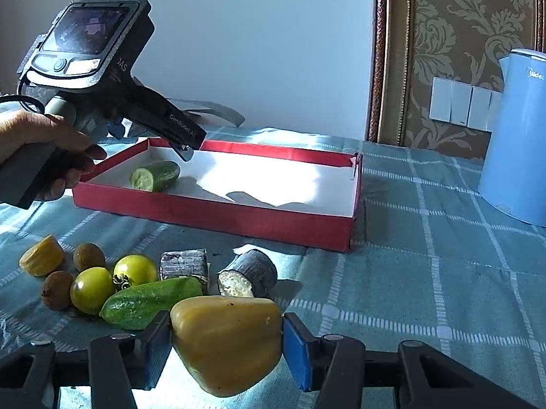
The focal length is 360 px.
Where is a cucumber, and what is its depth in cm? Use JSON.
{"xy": [133, 306], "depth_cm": 23.0}
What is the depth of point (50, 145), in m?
0.228
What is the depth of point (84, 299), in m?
0.241
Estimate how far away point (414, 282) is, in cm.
27.9
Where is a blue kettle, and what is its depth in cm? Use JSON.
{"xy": [530, 179], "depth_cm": 35.4}
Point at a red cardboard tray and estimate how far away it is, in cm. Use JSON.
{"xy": [252, 190], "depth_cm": 42.9}
